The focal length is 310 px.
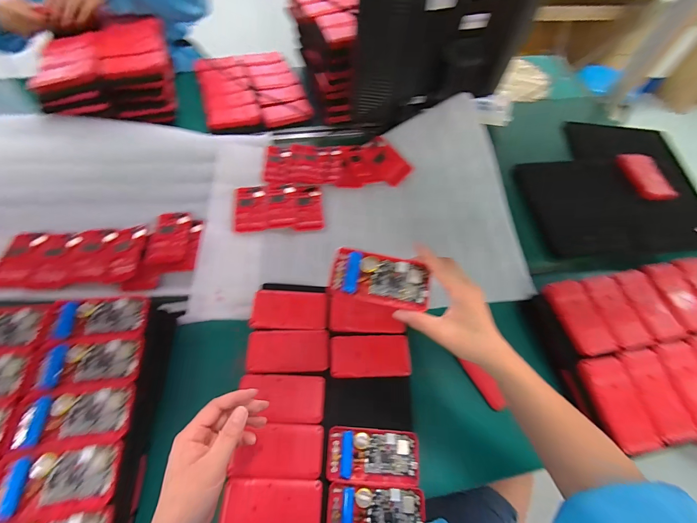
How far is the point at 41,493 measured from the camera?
336 mm

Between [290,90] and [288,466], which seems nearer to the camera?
[288,466]

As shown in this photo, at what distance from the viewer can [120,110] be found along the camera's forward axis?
695 millimetres

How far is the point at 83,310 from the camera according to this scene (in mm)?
435

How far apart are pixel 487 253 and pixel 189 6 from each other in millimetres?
967

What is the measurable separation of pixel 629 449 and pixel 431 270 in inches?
14.79

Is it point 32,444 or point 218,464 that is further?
point 32,444

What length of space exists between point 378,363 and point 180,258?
394 millimetres

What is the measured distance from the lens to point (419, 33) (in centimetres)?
51.3

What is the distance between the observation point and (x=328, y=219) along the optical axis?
24.73 inches

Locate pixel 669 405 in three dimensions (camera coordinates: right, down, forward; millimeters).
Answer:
(464, 207, 445)

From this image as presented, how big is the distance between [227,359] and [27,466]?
0.759ft

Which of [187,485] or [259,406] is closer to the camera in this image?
[187,485]

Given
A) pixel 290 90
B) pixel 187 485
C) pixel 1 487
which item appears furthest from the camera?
pixel 290 90

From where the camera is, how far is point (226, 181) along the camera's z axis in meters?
0.659

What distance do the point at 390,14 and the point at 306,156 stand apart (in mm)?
305

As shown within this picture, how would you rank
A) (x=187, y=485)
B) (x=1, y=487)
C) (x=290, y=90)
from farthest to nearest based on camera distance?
(x=290, y=90), (x=1, y=487), (x=187, y=485)

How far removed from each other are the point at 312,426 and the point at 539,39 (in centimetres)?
242.2

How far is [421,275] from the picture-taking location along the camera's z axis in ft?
1.247

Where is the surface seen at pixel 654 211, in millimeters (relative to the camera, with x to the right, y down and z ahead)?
(624, -101, 629)

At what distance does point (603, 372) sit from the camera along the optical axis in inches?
18.00

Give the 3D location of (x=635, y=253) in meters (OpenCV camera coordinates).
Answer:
(0.577, -0.017, 0.619)

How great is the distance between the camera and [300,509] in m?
0.381
